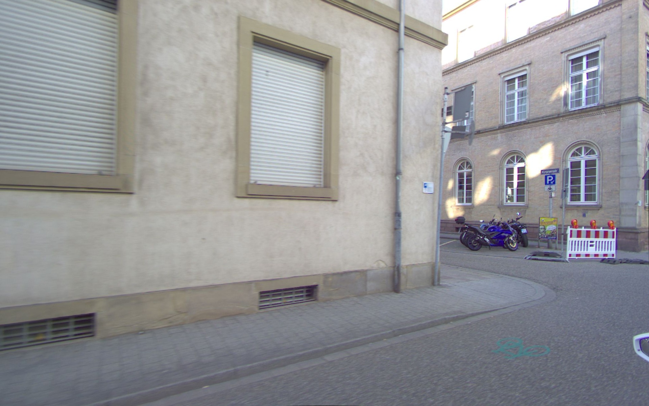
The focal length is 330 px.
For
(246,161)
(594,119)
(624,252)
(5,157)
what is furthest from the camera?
(594,119)

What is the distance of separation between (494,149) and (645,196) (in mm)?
6758

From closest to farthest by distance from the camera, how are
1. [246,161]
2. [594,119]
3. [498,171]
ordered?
[246,161] < [594,119] < [498,171]

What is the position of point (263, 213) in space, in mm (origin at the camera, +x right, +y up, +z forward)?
(-912, -114, 4797)

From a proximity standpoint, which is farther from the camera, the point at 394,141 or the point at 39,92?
the point at 394,141

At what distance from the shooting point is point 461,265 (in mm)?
9085

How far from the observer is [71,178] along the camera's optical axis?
11.8 feet

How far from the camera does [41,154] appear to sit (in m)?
3.59

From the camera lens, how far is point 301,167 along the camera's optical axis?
210 inches

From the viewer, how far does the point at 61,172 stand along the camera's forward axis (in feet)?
11.5

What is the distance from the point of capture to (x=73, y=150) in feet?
12.3

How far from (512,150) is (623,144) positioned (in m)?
4.67

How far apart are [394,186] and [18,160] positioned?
516 cm

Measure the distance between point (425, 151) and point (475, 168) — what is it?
46.9ft

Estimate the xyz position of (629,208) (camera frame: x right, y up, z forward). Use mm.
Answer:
(12268, -120, 13486)

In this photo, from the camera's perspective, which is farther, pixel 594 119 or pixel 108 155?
pixel 594 119

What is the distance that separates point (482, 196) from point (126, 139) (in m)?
18.8

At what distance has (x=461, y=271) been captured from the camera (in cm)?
820

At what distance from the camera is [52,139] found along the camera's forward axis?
3.62m

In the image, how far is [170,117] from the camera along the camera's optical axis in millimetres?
4118

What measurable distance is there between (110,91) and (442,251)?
11.0 m

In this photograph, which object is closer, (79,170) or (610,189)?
(79,170)

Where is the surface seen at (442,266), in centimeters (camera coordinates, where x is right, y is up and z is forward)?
(301, -154, 866)
